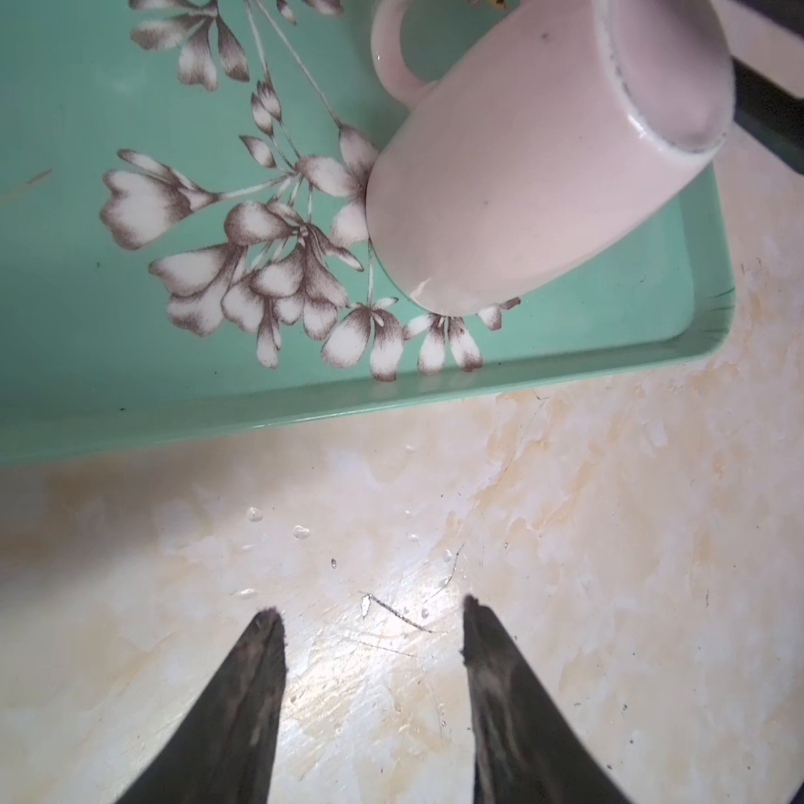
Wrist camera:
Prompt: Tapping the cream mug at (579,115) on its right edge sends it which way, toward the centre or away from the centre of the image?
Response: toward the centre

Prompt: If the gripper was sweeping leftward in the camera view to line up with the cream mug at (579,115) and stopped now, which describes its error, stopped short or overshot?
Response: overshot

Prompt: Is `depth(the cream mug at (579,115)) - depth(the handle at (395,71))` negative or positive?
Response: negative

